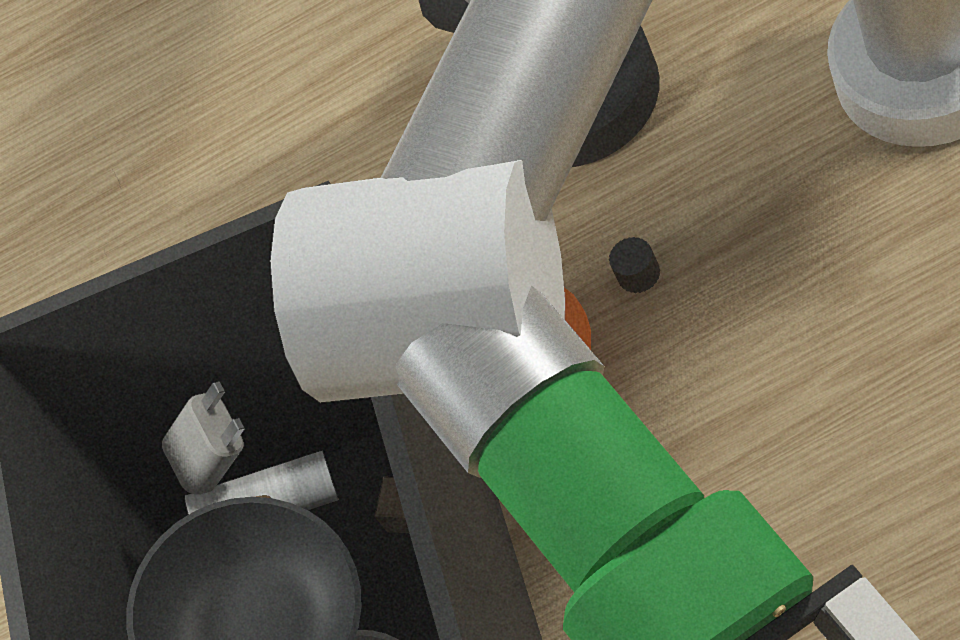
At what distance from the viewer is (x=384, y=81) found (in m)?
1.404

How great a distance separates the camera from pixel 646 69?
51.51 inches

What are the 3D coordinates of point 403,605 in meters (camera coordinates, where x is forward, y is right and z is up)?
(1.216, -0.041, -0.155)

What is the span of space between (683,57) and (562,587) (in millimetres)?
343

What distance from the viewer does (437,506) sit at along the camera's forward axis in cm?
102.6

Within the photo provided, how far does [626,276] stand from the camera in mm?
1258

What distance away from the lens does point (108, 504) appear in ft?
3.962

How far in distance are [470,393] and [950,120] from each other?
537 mm

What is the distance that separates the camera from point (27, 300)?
4.603ft

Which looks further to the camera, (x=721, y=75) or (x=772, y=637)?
(x=721, y=75)

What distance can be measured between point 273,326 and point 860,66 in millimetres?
365

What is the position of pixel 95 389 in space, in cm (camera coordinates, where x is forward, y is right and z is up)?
(116.8, -20.0, -3.6)

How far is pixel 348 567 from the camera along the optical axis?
1041 millimetres

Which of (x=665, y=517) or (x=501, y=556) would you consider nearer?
(x=665, y=517)

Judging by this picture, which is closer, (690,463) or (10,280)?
(690,463)

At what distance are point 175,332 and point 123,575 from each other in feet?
0.452

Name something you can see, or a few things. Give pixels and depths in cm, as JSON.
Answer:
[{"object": "cap", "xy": [634, 264], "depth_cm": 125.8}]

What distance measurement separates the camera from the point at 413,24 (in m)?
1.420
